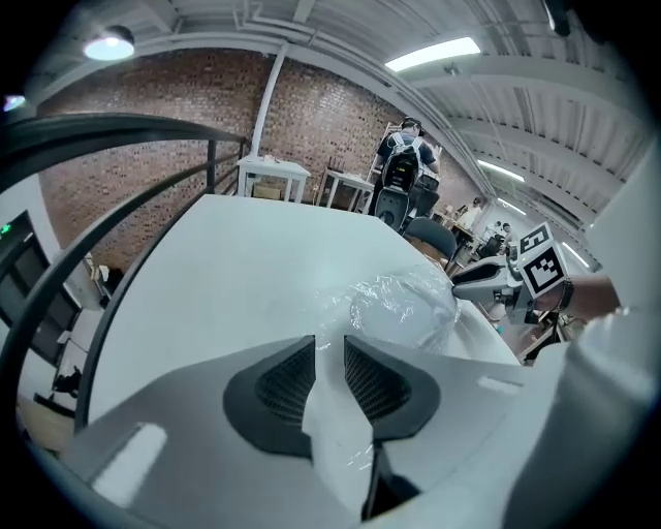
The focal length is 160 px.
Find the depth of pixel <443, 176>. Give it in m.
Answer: Relative to the camera, pixel <443, 176> sits at a depth of 3.300 m.
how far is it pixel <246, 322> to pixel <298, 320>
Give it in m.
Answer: A straight line from pixel <246, 322> to pixel <298, 320> would be 0.054 m long.
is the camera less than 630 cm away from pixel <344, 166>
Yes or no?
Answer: Yes
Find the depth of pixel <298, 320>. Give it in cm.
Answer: Along the camera's viewing axis, pixel <298, 320> is 16.0 cm out.
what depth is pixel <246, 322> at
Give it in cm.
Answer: Relative to the camera, pixel <246, 322> sits at a depth of 13.8 cm.
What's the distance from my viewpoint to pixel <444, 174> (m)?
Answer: The range from the camera to pixel <444, 174> is 3.271 m.
